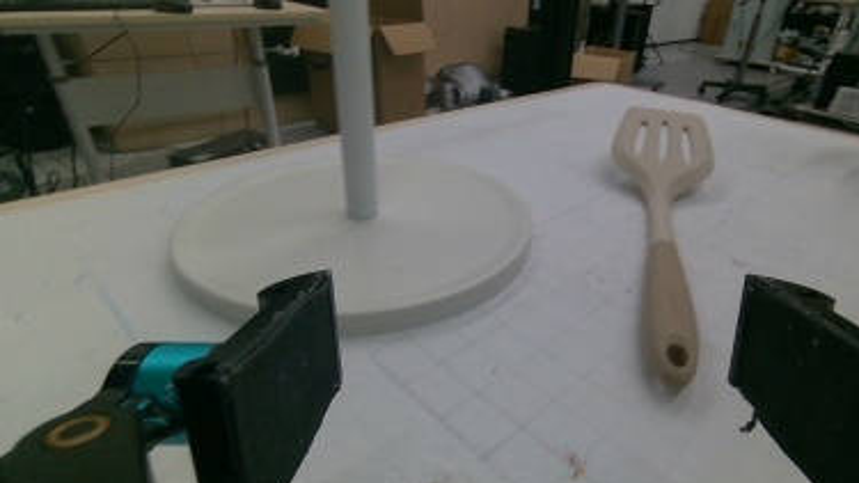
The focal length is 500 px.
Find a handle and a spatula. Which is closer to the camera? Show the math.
Handle: at (670, 310), depth ≈ 22.2 cm
Spatula: at (649, 149), depth ≈ 38.8 cm
Depths: 22.2 < 38.8
Closer: handle
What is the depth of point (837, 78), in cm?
301.8
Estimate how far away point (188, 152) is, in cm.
201.2
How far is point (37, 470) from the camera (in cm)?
5.3
